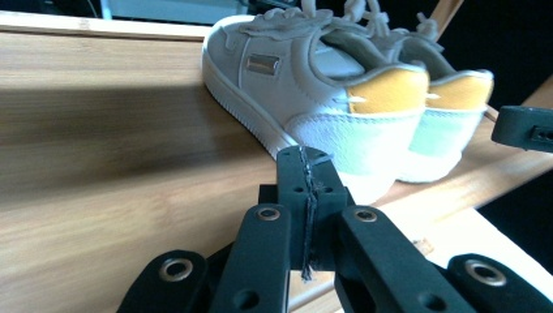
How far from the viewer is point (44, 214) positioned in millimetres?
102

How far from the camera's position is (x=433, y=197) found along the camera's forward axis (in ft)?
0.54

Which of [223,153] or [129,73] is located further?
[129,73]

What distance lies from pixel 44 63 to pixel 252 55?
0.12 m

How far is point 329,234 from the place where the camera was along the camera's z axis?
7.9 centimetres

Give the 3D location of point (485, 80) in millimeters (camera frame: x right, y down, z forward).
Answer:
(104, -37, 138)

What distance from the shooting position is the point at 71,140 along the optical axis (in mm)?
128

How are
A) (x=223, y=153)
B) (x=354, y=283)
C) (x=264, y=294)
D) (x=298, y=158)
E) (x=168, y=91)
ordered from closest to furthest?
1. (x=264, y=294)
2. (x=354, y=283)
3. (x=298, y=158)
4. (x=223, y=153)
5. (x=168, y=91)

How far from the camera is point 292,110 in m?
0.13

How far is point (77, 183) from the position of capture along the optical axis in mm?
114

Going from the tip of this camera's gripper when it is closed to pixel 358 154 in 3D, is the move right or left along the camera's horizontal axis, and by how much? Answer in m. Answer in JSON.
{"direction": "right", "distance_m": 0.026}

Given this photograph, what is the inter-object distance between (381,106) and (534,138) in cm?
12.8

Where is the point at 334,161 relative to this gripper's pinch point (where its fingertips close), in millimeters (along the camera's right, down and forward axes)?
(14, -4, 5)

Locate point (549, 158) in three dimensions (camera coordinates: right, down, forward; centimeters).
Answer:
(24.3, 0.2, 24.8)

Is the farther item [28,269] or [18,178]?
[18,178]

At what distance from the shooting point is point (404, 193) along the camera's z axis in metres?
0.16

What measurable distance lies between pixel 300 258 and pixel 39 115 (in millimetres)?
139

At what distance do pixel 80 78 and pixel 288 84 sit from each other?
12.1 cm

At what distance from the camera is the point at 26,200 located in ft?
0.34

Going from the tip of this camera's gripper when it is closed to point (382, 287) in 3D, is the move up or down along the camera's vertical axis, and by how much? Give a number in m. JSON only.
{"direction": "down", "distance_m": 0.018}

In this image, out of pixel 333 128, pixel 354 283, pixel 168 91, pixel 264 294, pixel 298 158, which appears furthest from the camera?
pixel 168 91

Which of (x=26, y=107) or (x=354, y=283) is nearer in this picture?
(x=354, y=283)

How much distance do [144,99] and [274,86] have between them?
0.261 ft

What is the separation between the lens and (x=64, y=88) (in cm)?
15.1

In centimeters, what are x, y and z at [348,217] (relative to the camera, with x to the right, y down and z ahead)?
(1.8, 1.5, 7.0)

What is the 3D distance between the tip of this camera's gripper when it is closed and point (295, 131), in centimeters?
2.2

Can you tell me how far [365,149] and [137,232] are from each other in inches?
3.89
